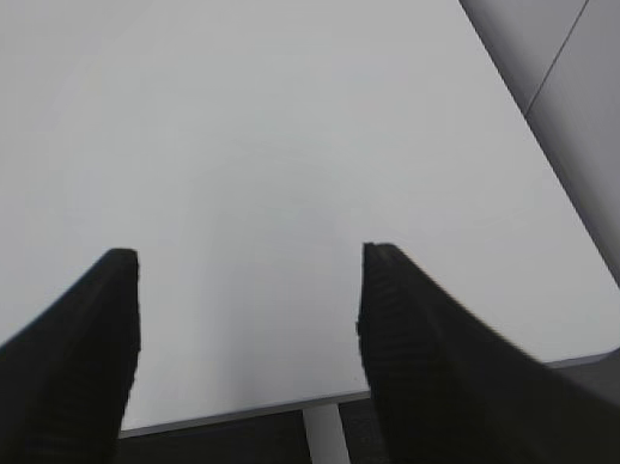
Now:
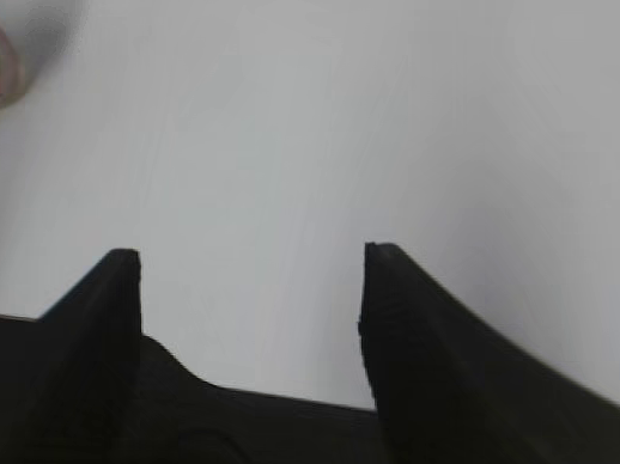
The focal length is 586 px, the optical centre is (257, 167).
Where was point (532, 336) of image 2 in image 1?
[318, 328]
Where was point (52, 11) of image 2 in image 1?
out of view
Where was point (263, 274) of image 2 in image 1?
hidden
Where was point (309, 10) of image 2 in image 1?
[93, 75]
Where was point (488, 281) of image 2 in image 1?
[277, 287]
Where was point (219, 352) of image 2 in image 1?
hidden
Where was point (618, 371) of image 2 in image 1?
hidden
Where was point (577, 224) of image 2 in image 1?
[342, 226]
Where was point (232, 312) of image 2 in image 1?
hidden
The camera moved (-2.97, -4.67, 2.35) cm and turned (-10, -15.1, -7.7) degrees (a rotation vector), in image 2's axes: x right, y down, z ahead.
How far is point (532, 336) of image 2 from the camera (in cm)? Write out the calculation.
In image 1: (318, 328)
Lens distortion: small
With the camera's turn undone = (318, 328) rotated by (10, 15.1, 7.7) degrees = (461, 245)
Shift in y = 245 − 336 = -91 px
Pixels from centre = 245 − 167 = 78 px
Depth = (focal length × move down − pixels from centre × move ahead) ÷ shift = (586 × (-4.67) − 78 × 2.35) ÷ (-91) = (-2736.62 − 183.3) ÷ (-91) = -2919.92 ÷ (-91) = 32.1 cm
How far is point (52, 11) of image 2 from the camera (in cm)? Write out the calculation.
In image 1: out of view, so can't triangulate
Depth by eye ≈ 49.4 cm
